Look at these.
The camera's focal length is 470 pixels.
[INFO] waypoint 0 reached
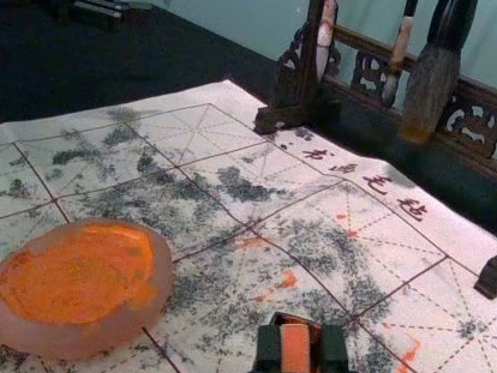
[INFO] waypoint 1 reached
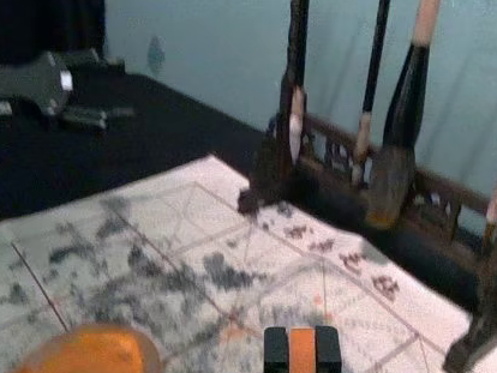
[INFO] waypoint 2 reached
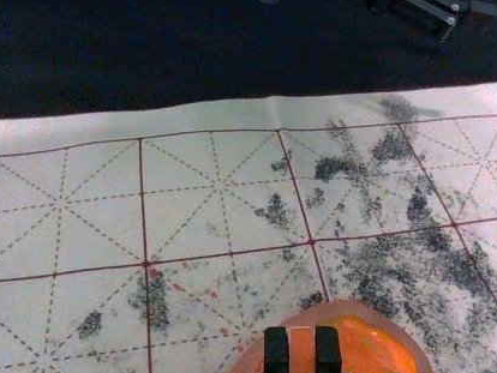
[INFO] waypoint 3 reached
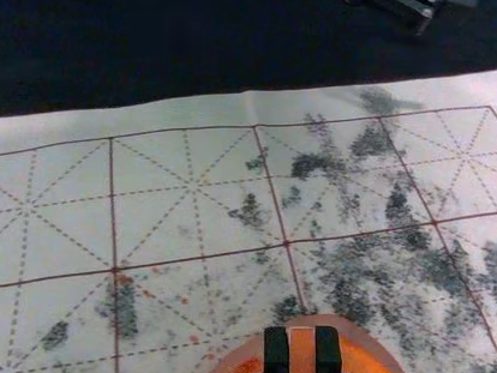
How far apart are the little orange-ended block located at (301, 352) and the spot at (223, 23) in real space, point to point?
about 33.7cm

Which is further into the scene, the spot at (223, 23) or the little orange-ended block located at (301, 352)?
the spot at (223, 23)

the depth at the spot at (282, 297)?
about 26.0cm

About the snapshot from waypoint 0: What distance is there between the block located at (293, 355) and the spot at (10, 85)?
about 47.2cm

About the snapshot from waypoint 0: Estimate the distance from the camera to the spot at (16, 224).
about 32.0cm

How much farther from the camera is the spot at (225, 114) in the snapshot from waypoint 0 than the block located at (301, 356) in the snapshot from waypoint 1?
34.1cm

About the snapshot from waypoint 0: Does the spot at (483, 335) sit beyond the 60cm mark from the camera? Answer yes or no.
no

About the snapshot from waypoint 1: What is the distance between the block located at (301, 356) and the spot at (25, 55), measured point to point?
about 103.9cm

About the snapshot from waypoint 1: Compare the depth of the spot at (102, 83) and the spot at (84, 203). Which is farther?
the spot at (102, 83)

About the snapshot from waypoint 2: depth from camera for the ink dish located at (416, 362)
about 22.3cm

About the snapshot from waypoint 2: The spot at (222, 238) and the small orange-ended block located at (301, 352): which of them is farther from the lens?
the spot at (222, 238)

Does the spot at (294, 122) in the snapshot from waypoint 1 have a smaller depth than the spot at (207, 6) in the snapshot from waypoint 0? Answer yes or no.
yes

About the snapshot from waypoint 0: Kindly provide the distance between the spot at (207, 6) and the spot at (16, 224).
about 53.5cm

